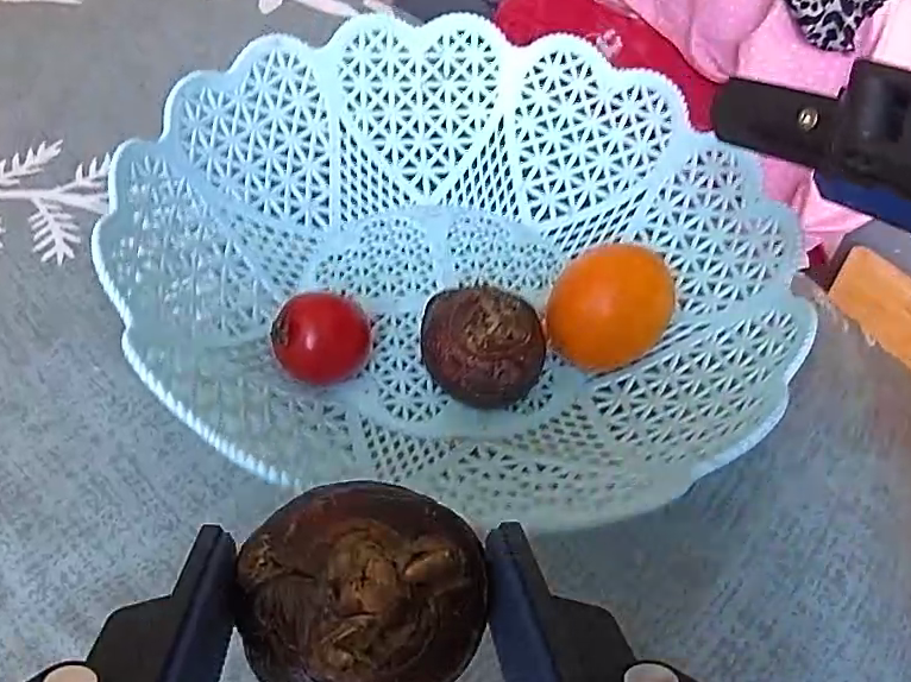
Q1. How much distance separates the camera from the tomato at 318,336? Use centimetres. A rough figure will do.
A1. About 21 cm.

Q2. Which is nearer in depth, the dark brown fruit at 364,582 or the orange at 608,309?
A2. The dark brown fruit.

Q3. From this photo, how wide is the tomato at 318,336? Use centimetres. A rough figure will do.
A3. About 3 cm.

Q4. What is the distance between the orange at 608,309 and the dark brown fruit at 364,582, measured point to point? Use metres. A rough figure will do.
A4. About 0.14 m.

